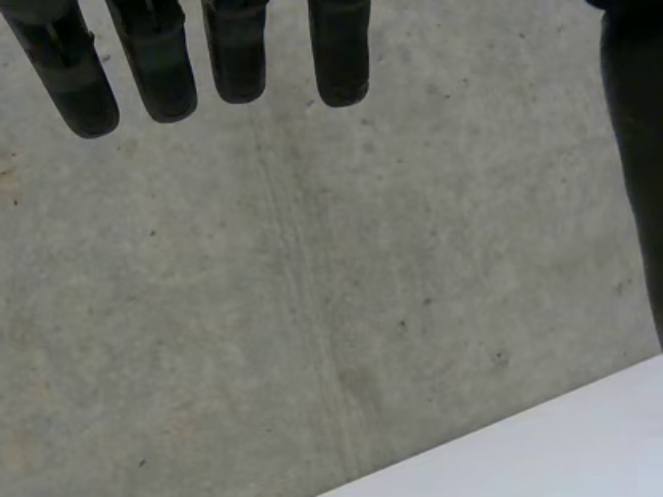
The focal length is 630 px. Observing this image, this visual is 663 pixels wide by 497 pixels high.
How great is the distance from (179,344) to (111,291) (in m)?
0.084

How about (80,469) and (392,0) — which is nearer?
(80,469)

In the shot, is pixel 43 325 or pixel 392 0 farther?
pixel 392 0

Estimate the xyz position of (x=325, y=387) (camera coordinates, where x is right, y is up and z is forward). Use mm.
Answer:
(-7, -152, 679)

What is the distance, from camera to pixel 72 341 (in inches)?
23.71

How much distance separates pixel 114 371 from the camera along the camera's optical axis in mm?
613

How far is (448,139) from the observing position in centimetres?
73.2

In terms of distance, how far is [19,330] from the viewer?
58.9cm

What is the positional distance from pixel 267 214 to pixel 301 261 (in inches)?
2.37

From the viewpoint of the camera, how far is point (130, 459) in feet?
2.015

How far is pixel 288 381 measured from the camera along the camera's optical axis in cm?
66.6

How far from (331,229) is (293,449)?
24.2 cm

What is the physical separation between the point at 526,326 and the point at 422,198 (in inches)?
8.21

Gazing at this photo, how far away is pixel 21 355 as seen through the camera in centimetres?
58.9

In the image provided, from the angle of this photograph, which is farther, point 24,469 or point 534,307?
point 534,307

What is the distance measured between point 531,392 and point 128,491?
18.80 inches

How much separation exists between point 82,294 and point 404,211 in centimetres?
34.9

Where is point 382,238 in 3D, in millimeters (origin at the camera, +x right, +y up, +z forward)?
(57, 10, 704)

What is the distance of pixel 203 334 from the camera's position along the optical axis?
0.640 m

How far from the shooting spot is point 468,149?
74.1cm

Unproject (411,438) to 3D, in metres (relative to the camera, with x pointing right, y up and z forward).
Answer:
(0.092, -0.220, 0.709)
